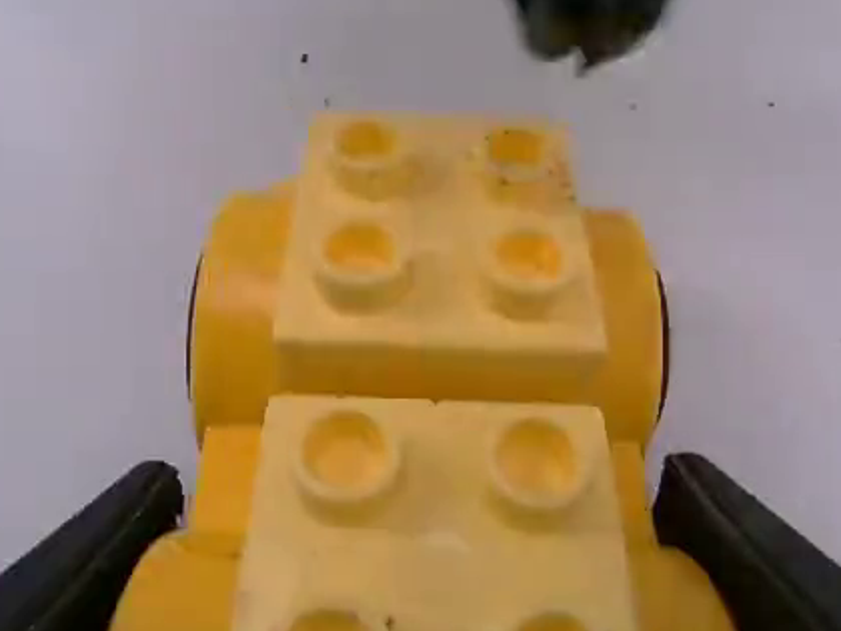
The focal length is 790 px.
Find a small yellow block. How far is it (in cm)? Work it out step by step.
Pixel: (435, 541)
Endpoints: (247, 541), (623, 541)
Span in the image = 623 − 247 = 376 px
Real span ≈ 3.1 cm
Distance from the camera = focal length × real span ÷ span in the image = 790 × 3.1 ÷ 376 = 6.5 cm
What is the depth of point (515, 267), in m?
0.080
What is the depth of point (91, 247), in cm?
13.3
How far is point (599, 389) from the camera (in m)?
0.086
